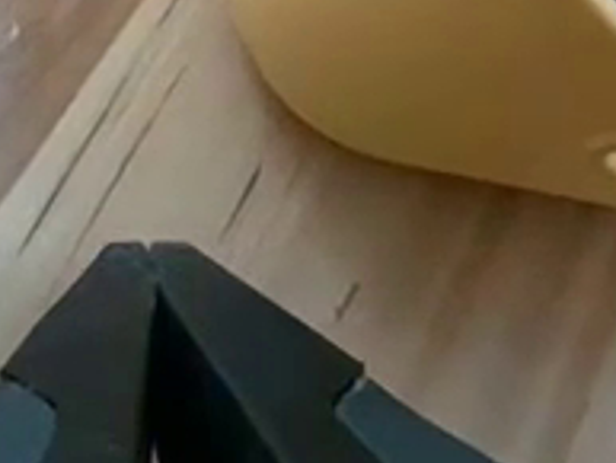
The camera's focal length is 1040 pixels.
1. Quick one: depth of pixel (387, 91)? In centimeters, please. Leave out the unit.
10.5
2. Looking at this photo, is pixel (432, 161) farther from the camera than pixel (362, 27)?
Yes
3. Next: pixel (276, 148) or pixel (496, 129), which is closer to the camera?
pixel (496, 129)
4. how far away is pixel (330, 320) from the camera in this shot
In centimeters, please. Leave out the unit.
13.5
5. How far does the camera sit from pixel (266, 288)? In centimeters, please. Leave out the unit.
13.1
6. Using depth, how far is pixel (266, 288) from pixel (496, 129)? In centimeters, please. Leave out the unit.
4.0
